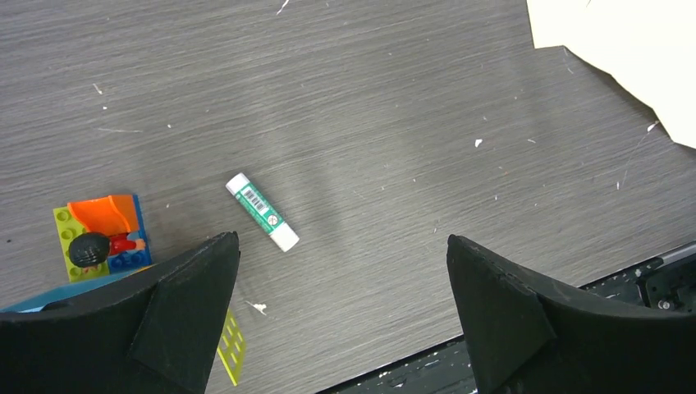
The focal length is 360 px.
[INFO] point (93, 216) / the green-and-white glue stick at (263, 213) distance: 5.2 in
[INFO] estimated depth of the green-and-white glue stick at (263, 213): 12.6 in
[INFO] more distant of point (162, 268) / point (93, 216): point (93, 216)
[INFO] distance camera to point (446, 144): 14.6 in
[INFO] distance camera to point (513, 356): 3.6 in
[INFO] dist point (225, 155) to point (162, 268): 9.6 in
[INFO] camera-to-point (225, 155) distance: 13.1 in
